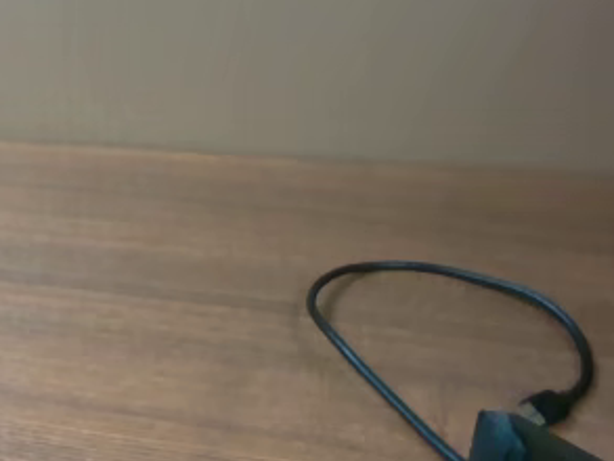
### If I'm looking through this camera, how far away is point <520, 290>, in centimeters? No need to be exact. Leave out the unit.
46

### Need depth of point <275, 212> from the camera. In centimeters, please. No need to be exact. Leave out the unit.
53

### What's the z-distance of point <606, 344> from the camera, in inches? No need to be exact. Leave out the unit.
17

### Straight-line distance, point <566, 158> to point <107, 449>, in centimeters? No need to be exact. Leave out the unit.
47

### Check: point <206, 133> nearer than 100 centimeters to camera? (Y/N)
Y

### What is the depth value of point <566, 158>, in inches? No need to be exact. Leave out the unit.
25

